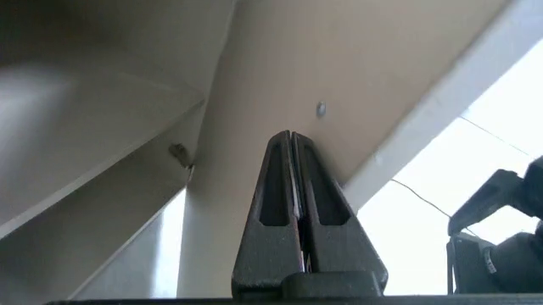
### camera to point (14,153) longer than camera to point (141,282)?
No

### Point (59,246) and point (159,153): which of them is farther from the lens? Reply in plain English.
Point (159,153) is further.

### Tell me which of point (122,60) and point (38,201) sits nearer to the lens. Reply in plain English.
Point (38,201).

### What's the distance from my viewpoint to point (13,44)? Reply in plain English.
I'd estimate 43.0 cm.

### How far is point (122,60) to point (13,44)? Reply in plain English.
Roughly 15.0 cm.

